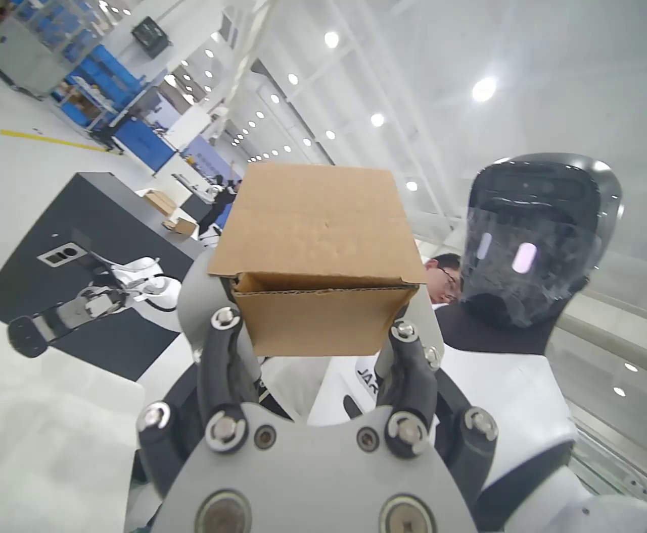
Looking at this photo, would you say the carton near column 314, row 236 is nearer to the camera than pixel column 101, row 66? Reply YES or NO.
YES

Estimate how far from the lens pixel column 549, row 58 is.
347 cm

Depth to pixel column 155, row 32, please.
452 cm

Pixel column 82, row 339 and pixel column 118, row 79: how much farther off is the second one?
348 cm

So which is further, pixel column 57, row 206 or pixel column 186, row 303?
pixel column 57, row 206

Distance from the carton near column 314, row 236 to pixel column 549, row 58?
623 cm

